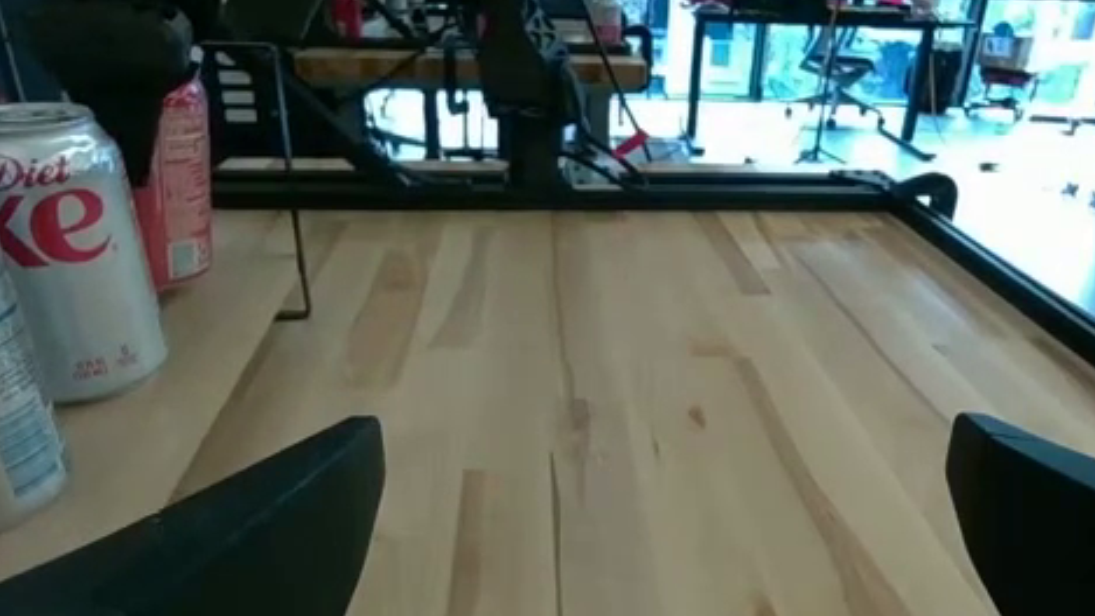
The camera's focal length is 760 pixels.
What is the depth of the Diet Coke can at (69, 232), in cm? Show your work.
Real size ≈ 12.3 cm
Edges: (24, 106), (125, 388)
Size in pixels = √((125 − 24)² + (388 − 106)²) = 300 px
Depth = focal length × real size ÷ size in pixels = 760 × 12.3 ÷ 300 = 31.2 cm
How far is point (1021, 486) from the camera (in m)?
0.09
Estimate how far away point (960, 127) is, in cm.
416.5
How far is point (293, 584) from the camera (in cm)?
8.1
